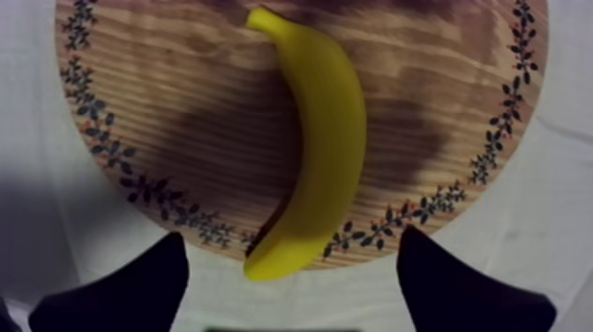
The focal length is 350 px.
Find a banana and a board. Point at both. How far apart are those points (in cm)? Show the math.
Banana: pixel (322, 141), depth ≈ 15.8 cm
Board: pixel (176, 115), depth ≈ 17.7 cm
Offset in the image plane ≈ 8.0 cm
Depth offset = 17.7 - 15.8 = 1.9 cm
Total distance = √(offset in the image plane² + depth offset²) = √(8.0² + 1.9²) = 8.2 cm
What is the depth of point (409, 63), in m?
0.182
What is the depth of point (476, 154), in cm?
20.0
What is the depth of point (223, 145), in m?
0.187
